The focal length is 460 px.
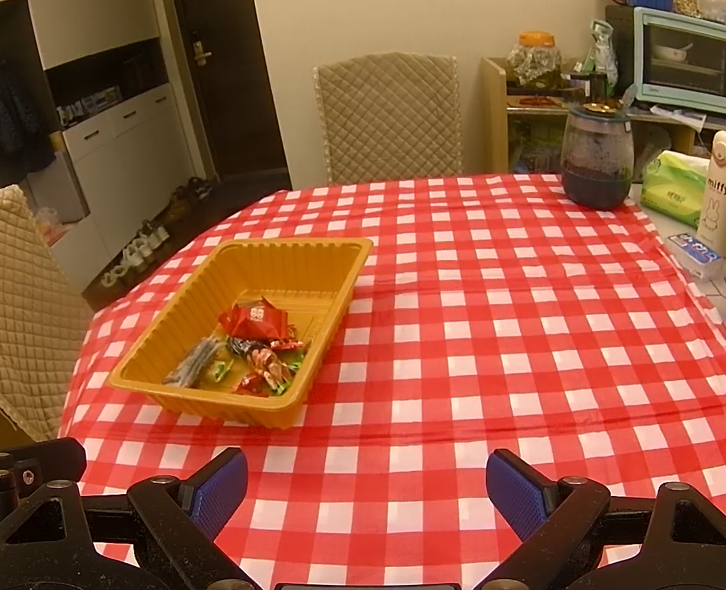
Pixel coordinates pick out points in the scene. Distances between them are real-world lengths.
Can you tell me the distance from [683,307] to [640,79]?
997 millimetres

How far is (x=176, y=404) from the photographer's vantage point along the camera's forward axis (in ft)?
1.415

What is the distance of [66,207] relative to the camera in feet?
6.961

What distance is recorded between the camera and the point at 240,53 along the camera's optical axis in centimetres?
294.0

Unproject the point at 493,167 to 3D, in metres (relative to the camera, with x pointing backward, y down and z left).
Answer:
(-1.408, -0.410, -0.408)

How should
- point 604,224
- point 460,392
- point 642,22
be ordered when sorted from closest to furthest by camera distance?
point 460,392 < point 604,224 < point 642,22

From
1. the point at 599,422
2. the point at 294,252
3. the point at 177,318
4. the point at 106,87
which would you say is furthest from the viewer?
the point at 106,87

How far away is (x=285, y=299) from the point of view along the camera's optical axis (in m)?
0.599

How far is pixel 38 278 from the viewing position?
964mm

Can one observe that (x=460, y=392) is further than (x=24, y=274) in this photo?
No

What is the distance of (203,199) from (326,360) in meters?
2.992

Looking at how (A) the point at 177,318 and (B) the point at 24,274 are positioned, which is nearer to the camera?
(A) the point at 177,318

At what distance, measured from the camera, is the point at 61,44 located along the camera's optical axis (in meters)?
1.837

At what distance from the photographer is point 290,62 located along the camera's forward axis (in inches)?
59.61

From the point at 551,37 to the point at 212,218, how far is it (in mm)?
2309

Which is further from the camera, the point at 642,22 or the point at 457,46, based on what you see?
the point at 457,46

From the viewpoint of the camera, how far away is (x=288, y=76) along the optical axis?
154.3 cm

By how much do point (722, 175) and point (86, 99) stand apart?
2.965m

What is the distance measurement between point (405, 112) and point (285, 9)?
597 mm

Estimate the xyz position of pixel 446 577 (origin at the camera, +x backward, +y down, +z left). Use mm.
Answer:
(-283, 197, -59)

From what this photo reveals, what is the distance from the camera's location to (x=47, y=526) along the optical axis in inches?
2.64

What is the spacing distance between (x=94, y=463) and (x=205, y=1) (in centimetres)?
338.2

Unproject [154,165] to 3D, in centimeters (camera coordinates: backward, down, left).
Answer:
(-282.5, -88.5, 137.9)
